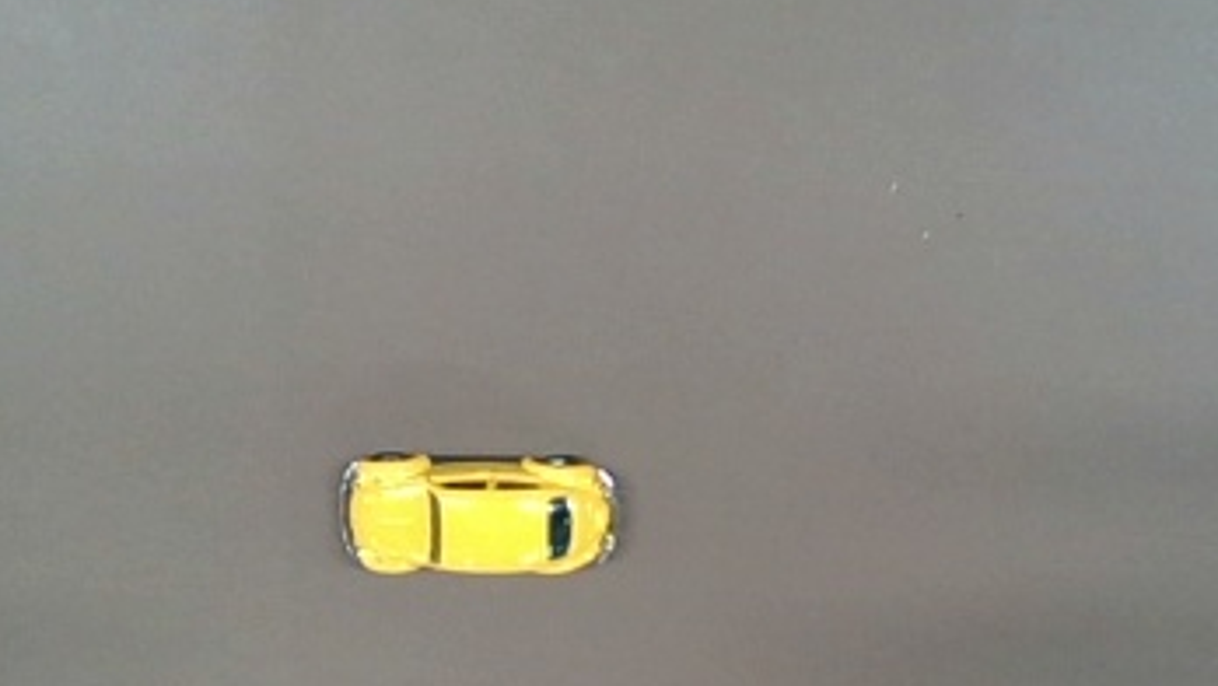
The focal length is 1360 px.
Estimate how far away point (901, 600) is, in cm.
58.0
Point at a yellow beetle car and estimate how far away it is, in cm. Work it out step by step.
Pixel: (411, 509)
Edges: (341, 514), (617, 514)
Apparent size = 617 - 341 = 276 px
True size ≈ 11.2 cm
Distance = focal length × true size / apparent size = 1360 × 11.2 / 276 = 55.2 cm
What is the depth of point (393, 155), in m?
0.539
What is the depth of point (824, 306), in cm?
55.3
